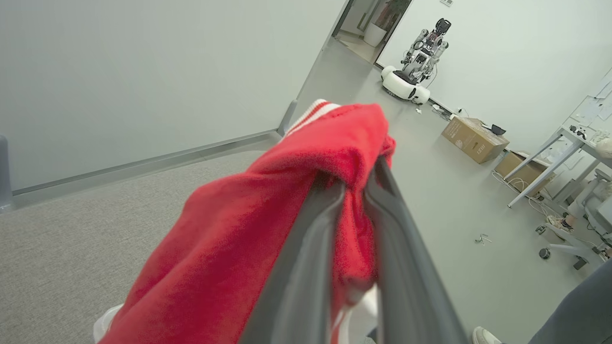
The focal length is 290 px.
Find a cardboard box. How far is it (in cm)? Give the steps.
Location: (482, 145)
Edges: (464, 152), (482, 127)
Size in the image = √((482 - 464)² + (152 - 127)²) = 31 px
Physical size ≈ 31.3 cm
Depth = focal length × physical size / size in the image = 290 × 31.3 / 31 = 292.8 cm
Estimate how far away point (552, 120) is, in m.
3.16
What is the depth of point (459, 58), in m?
3.48
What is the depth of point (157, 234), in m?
0.37
